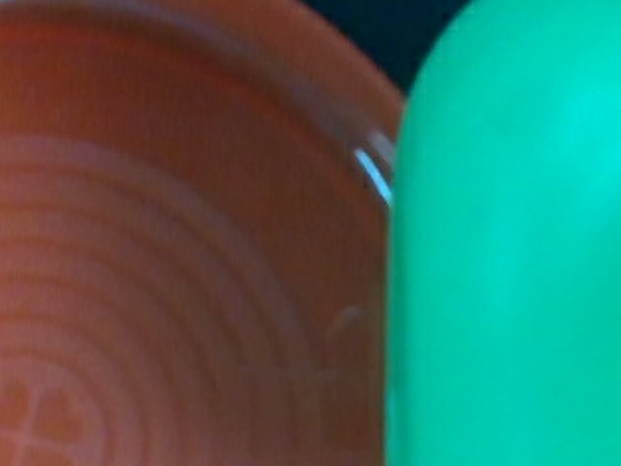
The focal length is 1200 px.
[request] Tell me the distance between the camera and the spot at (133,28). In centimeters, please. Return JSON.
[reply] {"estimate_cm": 22.5}
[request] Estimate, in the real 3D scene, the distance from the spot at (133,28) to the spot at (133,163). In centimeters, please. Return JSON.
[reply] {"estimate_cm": 2.4}
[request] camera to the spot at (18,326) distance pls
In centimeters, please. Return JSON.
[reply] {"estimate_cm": 22.5}
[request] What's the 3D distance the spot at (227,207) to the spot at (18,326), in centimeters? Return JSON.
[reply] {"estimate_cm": 4.4}
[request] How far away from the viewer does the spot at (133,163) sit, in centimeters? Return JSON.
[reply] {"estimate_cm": 22.6}
